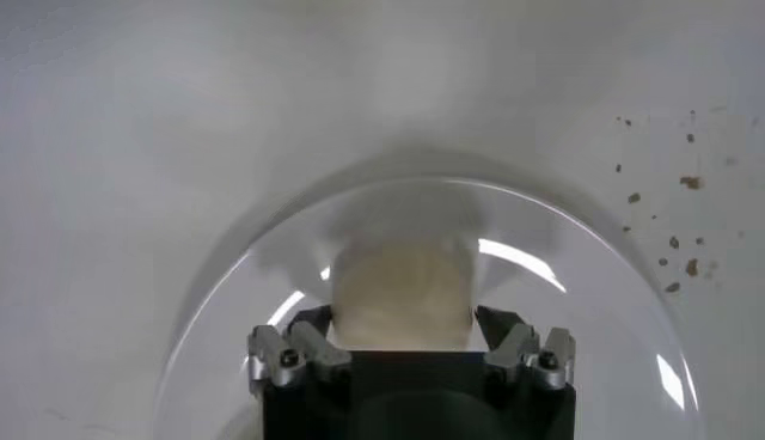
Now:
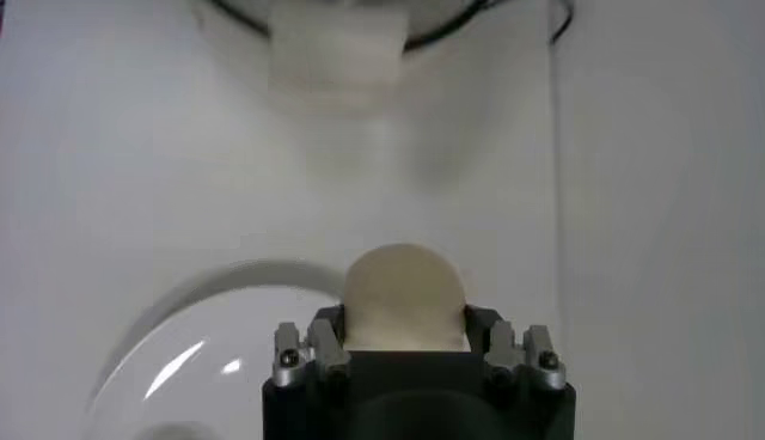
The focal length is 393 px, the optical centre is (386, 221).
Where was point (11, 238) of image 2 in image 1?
[34, 109]
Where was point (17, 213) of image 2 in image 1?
[37, 69]
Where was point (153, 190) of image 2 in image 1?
[232, 27]
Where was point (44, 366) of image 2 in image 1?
[102, 302]
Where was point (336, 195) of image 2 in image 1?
[522, 25]
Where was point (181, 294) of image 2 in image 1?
[286, 193]
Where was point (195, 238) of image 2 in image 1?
[301, 103]
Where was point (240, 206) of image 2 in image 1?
[369, 48]
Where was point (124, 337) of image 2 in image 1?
[208, 261]
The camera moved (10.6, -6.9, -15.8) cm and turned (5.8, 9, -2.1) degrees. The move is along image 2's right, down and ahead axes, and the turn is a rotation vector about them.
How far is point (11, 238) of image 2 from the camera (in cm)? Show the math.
In image 1: (34, 109)
Lens distortion: small
Corrected for the turn = (34, 109) rotated by (-5.8, -9, 2.1) degrees = (-79, 120)
Disparity in y = 120 - 238 = -118 px
Pixels from centre = 120 - 221 = -101 px
Depth = (focal length * move down - pixels from centre * move ahead) / disparity = (393 * (-6.9) - (-101) * (-15.8)) / (-118) = (-2711.7 - 1595.8) / (-118) = -4307.5 / (-118) = 36.5 cm
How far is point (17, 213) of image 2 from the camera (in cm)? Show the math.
In image 1: (37, 69)
Lens distortion: small
Corrected for the turn = (37, 69) rotated by (-5.8, -9, 2.1) degrees = (-68, 76)
Disparity in y = 76 - 213 = -137 px
Pixels from centre = 76 - 221 = -145 px
Depth = (focal length * move down - pixels from centre * move ahead) / disparity = (393 * (-6.9) - (-145) * (-15.8)) / (-137) = (-2711.7 - 2291) / (-137) = -5002.7 / (-137) = 36.5 cm
